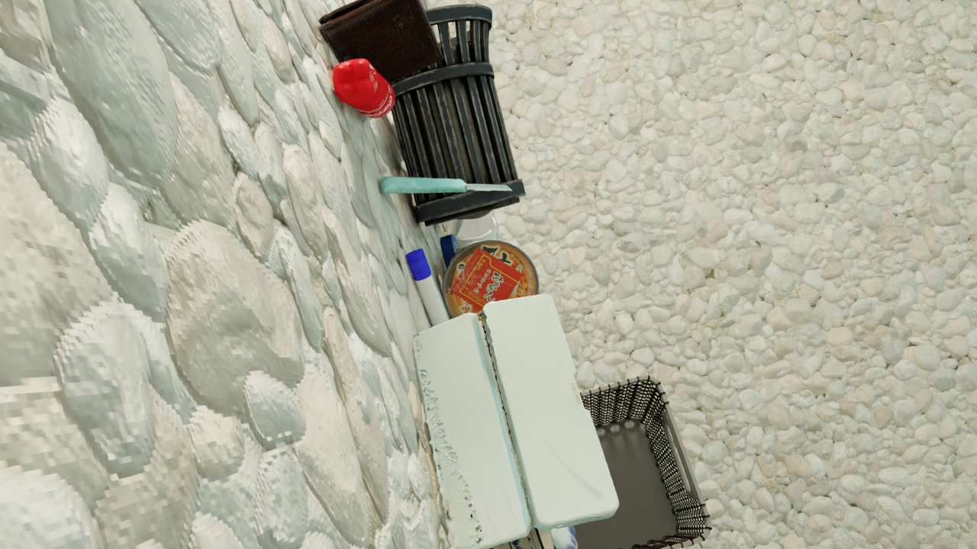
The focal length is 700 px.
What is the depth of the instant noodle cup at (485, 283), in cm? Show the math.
Edges: (444, 294), (534, 266)
Actual span ≈ 12.7 cm
Apparent span = sqrt((534 - 444)^2 + (294 - 266)^2) = 94 px
Depth = focal length * actual span / apparent span = 700 * 12.7 / 94 = 94.6 cm
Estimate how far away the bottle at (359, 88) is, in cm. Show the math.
Edges: (337, 64), (385, 115)
Actual span ≈ 6.9 cm
Apparent span = sqrt((385 - 337)^2 + (115 - 64)^2) = 70 px
Depth = focal length * actual span / apparent span = 700 * 6.9 / 70 = 69.0 cm
